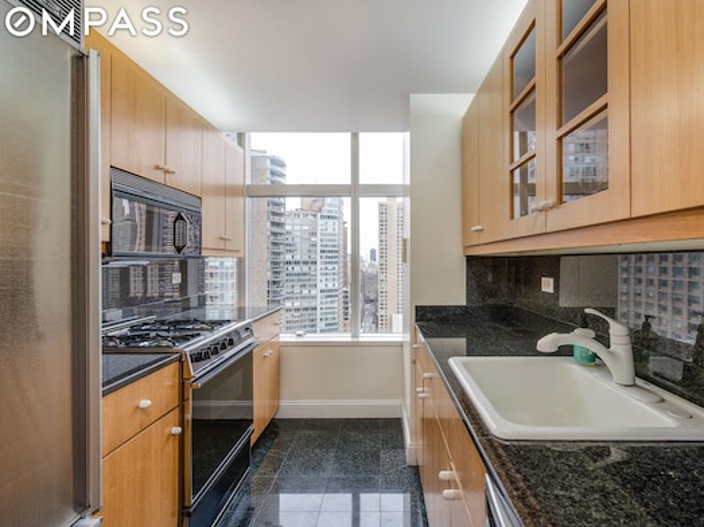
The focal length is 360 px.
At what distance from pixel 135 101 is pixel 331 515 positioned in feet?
7.42

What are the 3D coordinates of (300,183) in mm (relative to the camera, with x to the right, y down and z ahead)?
(-453, -730, 3365)

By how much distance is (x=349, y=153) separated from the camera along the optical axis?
334 centimetres

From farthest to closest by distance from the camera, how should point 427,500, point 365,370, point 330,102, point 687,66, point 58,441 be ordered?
point 365,370 > point 330,102 > point 427,500 > point 58,441 > point 687,66

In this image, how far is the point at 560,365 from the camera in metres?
1.24

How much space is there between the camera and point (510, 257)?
89.1 inches

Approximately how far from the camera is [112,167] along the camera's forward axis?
1.62 meters

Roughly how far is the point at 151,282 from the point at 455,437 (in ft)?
6.86

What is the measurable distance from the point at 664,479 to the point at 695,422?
10.7 inches

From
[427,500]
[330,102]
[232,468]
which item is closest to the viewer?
[427,500]

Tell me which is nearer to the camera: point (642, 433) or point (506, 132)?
point (642, 433)

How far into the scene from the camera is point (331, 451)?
253cm

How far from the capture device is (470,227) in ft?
6.69

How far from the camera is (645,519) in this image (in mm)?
474

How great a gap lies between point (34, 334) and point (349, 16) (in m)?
1.64

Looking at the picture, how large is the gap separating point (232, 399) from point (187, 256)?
0.87 m

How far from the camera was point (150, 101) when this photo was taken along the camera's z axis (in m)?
1.87

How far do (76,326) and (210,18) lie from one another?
1480mm

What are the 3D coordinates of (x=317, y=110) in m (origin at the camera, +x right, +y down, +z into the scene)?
(-0.24, -1.09, 2.63)

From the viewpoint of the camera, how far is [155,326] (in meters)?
2.09

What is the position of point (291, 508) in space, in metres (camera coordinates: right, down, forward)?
(-0.32, 1.32, 1.96)

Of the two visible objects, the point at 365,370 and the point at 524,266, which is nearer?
the point at 524,266

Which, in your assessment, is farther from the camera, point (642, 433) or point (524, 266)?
point (524, 266)
